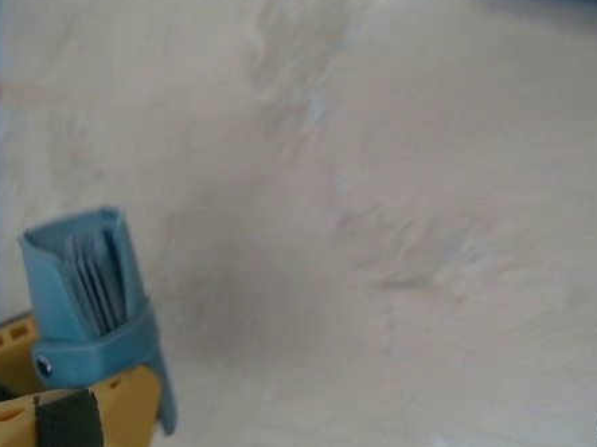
(1) Find the depth of the spot at pixel 58,439.
Solution: Around 8.7 cm.
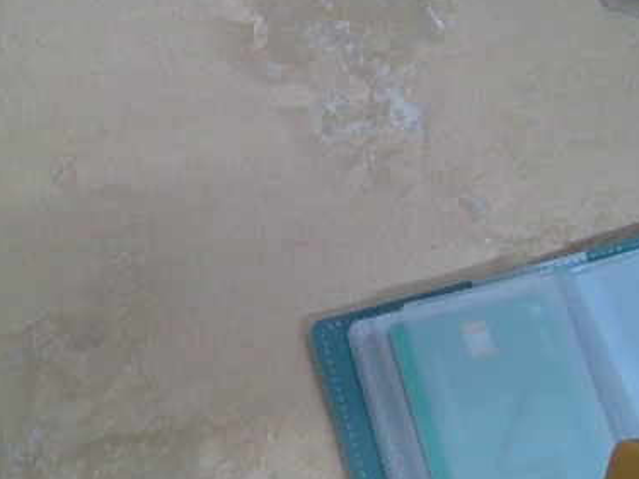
(2) Find the depth of the spot at pixel 426,387.
Solution: Around 21.0 cm.
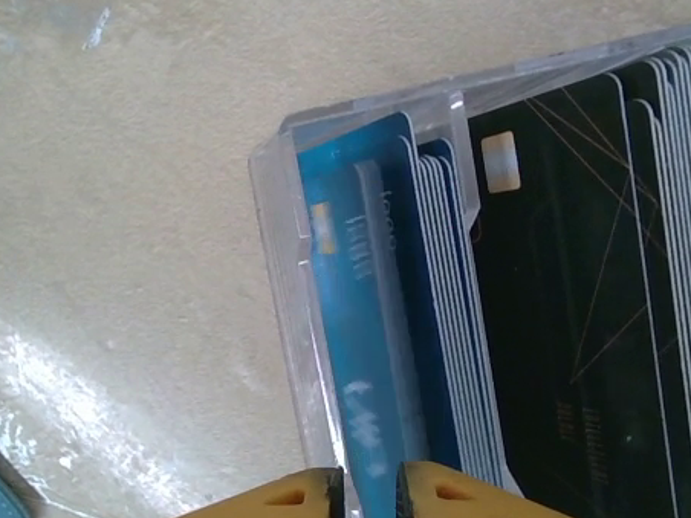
(3) Find the depth of the spot at pixel 448,378.
Solution: Around 11.0 cm.
